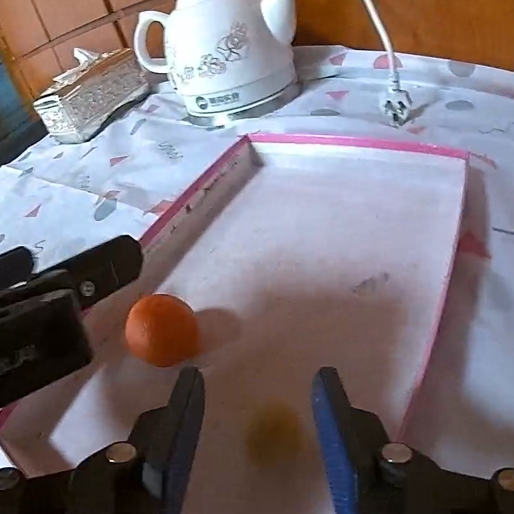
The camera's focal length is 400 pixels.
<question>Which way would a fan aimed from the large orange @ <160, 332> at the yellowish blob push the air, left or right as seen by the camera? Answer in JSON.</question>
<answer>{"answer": "right"}</answer>
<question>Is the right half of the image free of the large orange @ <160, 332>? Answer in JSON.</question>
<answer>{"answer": "yes"}</answer>
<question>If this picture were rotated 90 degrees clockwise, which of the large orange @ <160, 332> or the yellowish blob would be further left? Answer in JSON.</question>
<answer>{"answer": "the yellowish blob"}</answer>
